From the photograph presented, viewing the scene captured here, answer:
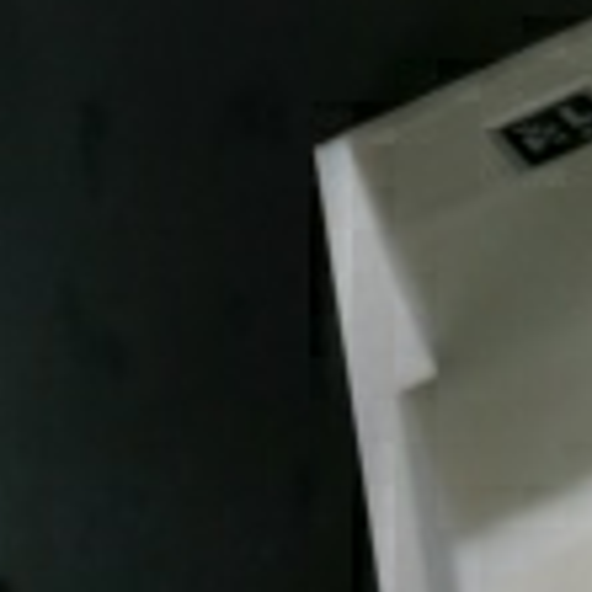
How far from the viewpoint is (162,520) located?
231mm

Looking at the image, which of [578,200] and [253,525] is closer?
[578,200]

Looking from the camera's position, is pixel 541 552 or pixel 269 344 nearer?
pixel 541 552

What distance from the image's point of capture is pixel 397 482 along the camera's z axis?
0.772 feet

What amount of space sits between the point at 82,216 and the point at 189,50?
3.6 centimetres

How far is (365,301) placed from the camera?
225 mm

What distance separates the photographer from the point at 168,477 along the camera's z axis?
22.9 cm

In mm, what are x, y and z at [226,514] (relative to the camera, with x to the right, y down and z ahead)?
(-19, 34, 233)

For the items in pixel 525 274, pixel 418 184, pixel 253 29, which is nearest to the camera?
pixel 525 274

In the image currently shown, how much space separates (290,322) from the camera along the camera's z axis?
22.5cm

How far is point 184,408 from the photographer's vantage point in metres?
0.23

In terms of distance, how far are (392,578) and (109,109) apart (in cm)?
10.7

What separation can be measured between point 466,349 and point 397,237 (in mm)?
37

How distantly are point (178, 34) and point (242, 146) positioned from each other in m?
0.02

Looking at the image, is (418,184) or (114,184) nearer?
(418,184)

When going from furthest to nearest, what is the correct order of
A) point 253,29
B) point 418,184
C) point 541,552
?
point 253,29 > point 418,184 > point 541,552

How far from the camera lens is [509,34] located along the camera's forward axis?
0.22 metres

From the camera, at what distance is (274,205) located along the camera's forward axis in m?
0.22

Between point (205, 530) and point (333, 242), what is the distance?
0.06m

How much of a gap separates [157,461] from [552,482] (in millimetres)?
141

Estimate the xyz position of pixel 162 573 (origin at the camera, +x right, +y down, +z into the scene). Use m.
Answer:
(-0.036, 0.042, 0.233)

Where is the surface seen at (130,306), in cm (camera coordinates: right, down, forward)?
(-4.3, 0.1, 21.9)

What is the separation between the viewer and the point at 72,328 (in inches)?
8.61
